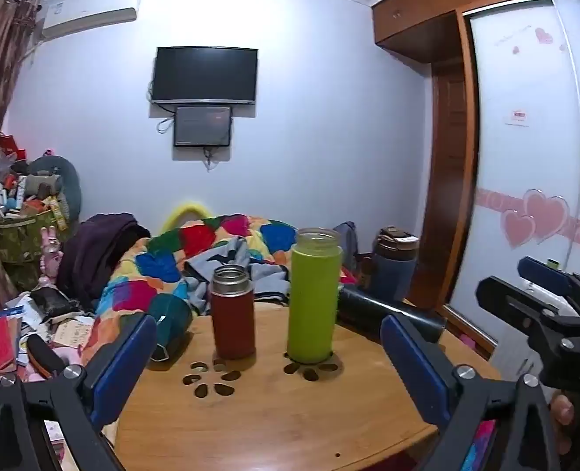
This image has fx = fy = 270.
Input: Which of the spot at pixel (236,58) or the spot at pixel (319,460) is the shorter distance from the camera?
Output: The spot at pixel (319,460) is the nearer one.
Input: Which of the spot at pixel (131,442) or the spot at pixel (270,221) is the shorter distance from the camera?
Output: The spot at pixel (131,442) is the nearer one.
Input: Which of the spot at pixel (244,111) or the spot at pixel (392,120) is the shorter distance from the camera?
Output: The spot at pixel (244,111) is the nearer one.
Input: What's the camera depth reading for the spot at pixel (340,45), in meters?
Output: Somewhere near 1.88 m.
